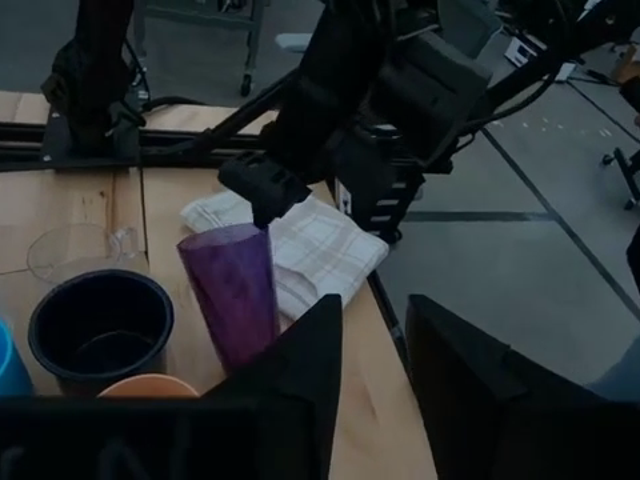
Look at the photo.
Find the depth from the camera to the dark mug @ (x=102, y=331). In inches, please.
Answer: 15.8 in or so.
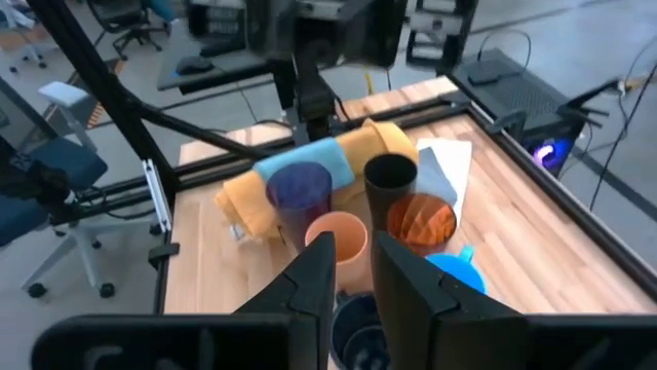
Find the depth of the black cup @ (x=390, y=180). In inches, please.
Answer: 20.2 in or so.
